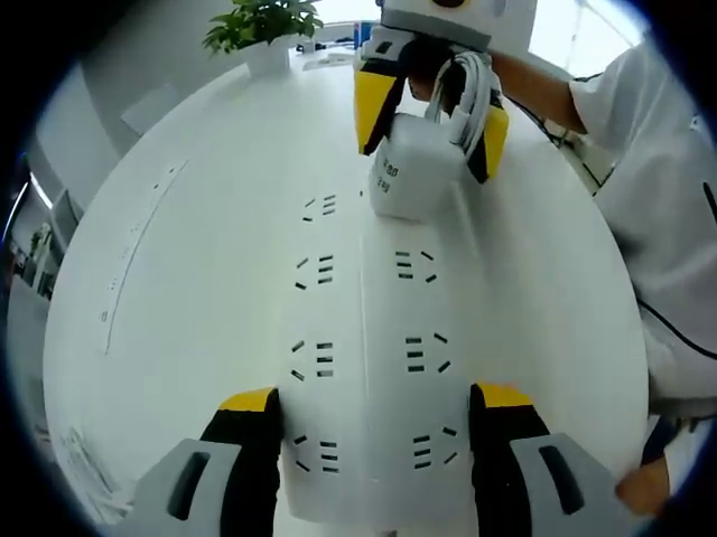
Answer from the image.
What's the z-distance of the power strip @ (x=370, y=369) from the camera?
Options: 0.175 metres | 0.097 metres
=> 0.097 metres
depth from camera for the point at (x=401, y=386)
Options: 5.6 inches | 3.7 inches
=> 3.7 inches
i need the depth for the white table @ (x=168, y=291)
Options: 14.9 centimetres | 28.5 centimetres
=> 14.9 centimetres
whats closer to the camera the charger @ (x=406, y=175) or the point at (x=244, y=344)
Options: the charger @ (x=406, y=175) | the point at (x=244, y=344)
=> the charger @ (x=406, y=175)
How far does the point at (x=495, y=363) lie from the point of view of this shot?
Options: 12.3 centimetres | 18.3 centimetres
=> 12.3 centimetres
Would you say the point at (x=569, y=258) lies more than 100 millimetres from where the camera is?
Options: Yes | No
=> Yes
